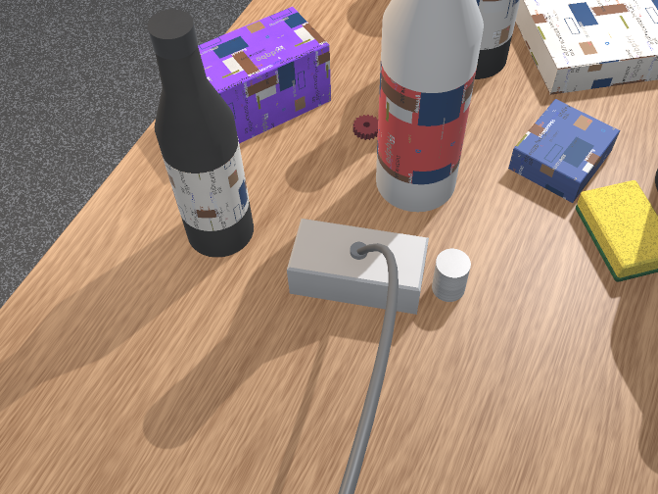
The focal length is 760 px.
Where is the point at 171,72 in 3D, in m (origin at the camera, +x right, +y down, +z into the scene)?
(-0.106, -0.118, 0.520)

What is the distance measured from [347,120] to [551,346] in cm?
30.5

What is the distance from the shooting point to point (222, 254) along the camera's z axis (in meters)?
0.676

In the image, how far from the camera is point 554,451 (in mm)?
571

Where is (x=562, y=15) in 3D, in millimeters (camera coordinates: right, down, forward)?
(248, -246, 800)

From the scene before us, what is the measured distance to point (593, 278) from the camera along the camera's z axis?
2.153ft

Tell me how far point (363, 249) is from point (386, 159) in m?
0.102

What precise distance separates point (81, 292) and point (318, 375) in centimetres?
21.8

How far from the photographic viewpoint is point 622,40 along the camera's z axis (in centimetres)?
77.6

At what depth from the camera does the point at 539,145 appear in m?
0.704

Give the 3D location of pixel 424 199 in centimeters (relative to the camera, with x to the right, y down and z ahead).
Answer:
(8.6, -4.3, 68.7)

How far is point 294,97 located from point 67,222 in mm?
1181

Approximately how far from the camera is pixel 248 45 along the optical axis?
724mm

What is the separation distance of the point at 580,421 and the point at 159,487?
0.322 metres

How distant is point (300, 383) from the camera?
60.9 centimetres

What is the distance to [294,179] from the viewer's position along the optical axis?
0.727m

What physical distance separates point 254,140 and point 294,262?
0.596ft

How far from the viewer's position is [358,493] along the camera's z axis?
558 millimetres
